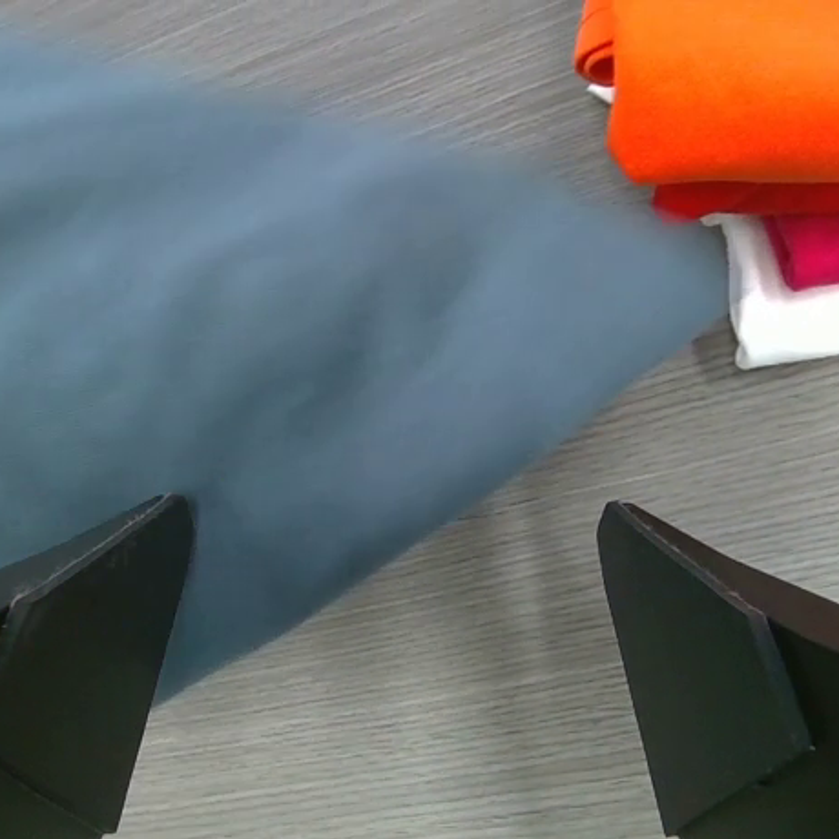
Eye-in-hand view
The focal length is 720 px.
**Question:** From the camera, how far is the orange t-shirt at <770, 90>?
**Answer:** Somewhere near 5.3 in.

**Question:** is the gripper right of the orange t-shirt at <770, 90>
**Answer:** nope

